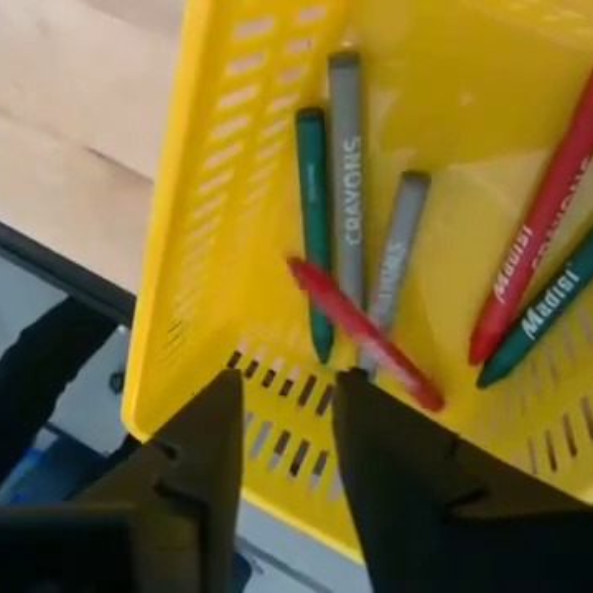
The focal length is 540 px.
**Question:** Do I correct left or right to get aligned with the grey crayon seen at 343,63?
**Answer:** Right

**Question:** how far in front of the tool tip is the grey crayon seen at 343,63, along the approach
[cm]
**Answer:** 4.7 centimeters

